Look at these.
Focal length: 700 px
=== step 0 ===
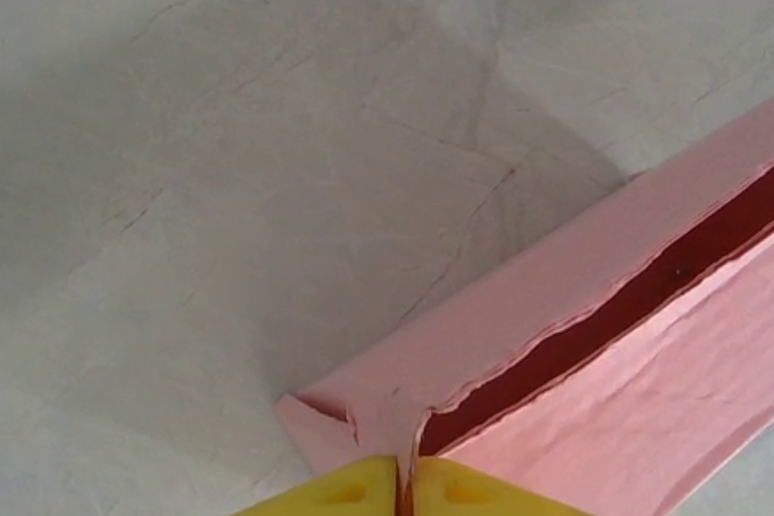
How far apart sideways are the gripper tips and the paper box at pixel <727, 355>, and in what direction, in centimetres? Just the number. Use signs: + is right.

6.4

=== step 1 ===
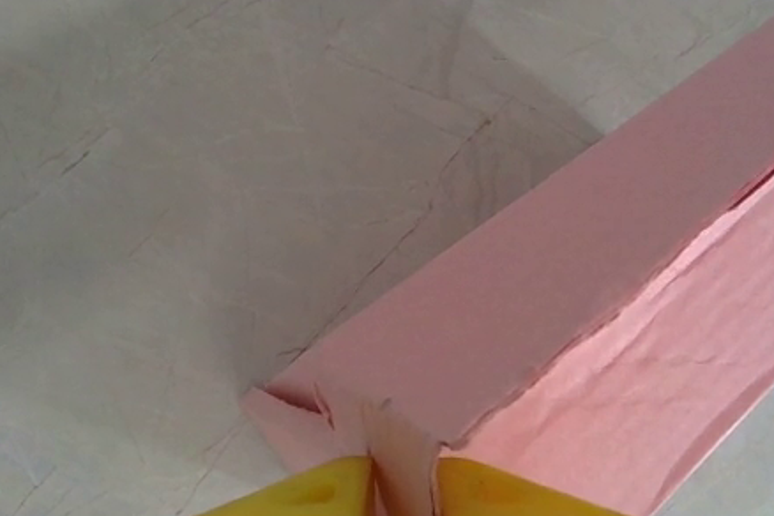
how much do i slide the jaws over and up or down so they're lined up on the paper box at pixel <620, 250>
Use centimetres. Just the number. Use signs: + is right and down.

3.4, -2.3

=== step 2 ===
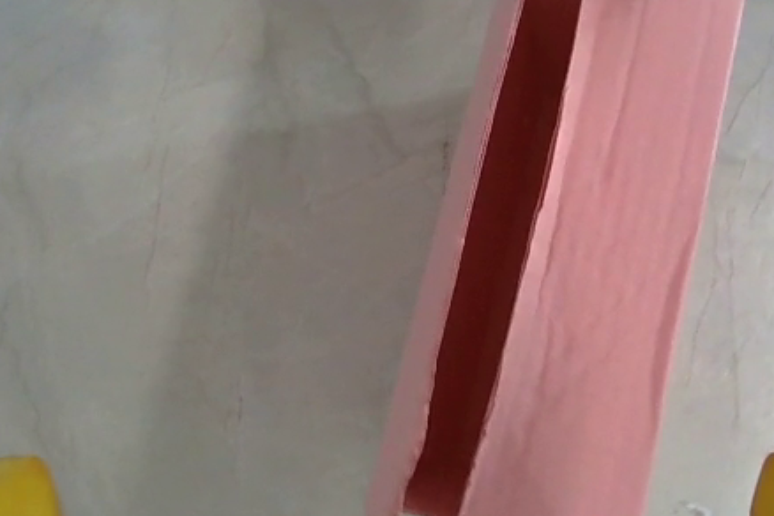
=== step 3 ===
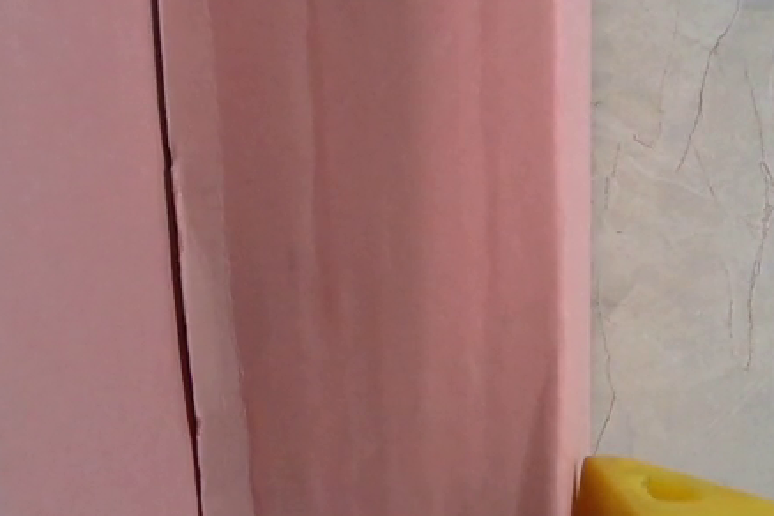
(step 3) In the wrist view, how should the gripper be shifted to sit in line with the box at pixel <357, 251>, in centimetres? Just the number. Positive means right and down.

-0.4, -4.4

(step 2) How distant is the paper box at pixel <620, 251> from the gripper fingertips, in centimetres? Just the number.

8.6

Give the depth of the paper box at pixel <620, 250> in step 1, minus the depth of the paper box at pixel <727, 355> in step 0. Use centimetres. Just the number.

-2.8

